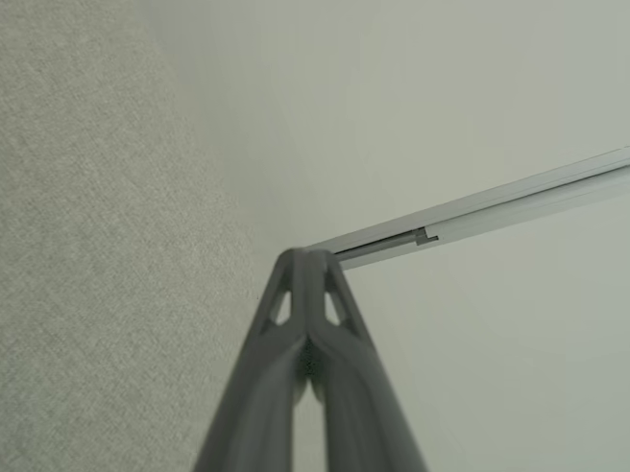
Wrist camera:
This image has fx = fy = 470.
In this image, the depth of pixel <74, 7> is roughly 27 centimeters.
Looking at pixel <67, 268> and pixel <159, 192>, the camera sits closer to pixel <67, 268>.
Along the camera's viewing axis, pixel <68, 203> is 21 centimeters out.
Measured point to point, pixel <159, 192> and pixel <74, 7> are 12 centimeters apart.
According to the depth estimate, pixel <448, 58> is 58 centimeters from the camera.
